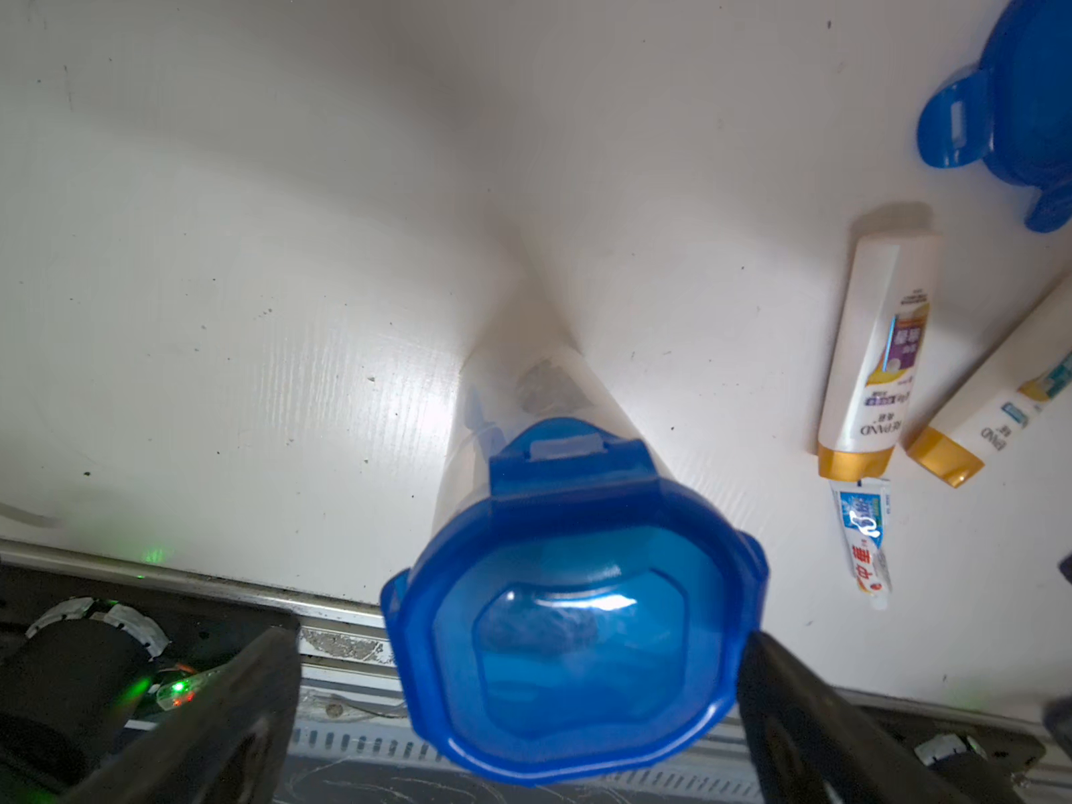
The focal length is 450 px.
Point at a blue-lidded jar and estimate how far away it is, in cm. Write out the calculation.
Pixel: (571, 612)
Edge pixels: (406, 698), (664, 469)
Apparent size = √((664 − 406)² + (698 − 469)²) = 345 px
Actual size ≈ 7.1 cm
Depth = focal length × actual size / apparent size = 450 × 7.1 / 345 = 9.3 cm
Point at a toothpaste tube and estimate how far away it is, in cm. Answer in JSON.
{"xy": [861, 498], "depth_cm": 26.0}
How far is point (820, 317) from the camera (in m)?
0.23
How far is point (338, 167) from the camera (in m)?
0.19
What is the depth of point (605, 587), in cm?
9.0
